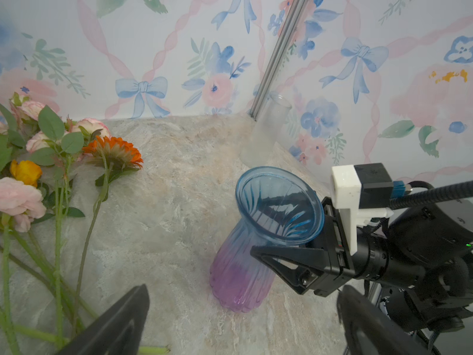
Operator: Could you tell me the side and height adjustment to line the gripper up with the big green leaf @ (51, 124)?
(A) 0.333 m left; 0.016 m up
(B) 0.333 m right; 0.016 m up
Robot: A
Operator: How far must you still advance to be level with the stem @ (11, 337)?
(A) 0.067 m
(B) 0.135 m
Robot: A
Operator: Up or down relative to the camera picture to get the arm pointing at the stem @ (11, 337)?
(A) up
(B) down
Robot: B
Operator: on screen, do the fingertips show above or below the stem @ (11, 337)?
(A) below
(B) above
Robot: B
